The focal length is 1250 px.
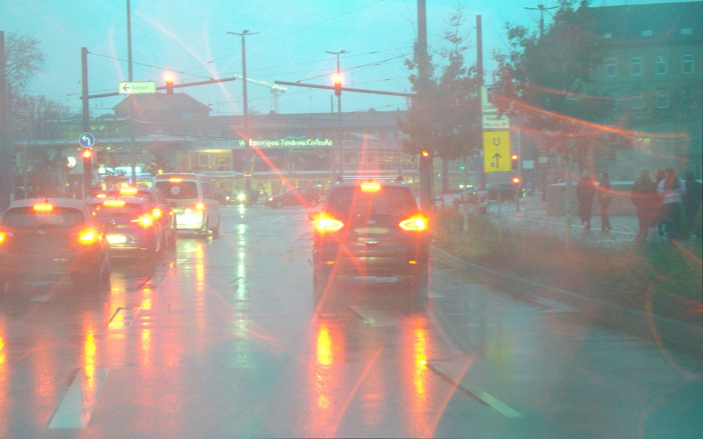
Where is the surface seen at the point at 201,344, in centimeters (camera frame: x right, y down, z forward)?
(-604, 526, 5147)

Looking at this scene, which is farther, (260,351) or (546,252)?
(546,252)

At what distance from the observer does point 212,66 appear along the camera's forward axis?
2012 inches

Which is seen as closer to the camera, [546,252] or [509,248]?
[546,252]

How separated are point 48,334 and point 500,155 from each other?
11572 millimetres

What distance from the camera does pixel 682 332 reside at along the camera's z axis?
13.7 m

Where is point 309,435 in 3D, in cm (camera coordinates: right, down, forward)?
(-25, 140, 801)

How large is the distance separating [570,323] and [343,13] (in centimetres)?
816

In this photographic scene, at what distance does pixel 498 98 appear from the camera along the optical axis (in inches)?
1055

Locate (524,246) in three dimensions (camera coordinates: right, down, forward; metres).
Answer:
(3.75, 0.66, 26.81)

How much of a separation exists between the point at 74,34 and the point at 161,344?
42.4ft

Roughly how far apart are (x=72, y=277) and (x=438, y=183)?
1029cm

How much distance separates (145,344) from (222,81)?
11.1 m

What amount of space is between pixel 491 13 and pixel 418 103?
243 cm

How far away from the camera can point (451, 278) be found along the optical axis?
2695 cm

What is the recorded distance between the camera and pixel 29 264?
61.5 ft

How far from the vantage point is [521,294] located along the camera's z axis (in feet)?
87.8

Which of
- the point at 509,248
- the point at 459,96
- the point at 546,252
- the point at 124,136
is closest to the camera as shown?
the point at 546,252

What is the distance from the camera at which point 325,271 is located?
62.7ft

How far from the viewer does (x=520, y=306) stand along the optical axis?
26749 millimetres

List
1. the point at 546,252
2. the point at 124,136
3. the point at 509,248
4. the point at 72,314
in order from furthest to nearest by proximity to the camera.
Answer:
the point at 124,136 > the point at 509,248 > the point at 546,252 > the point at 72,314

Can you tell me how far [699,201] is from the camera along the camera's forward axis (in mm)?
27973
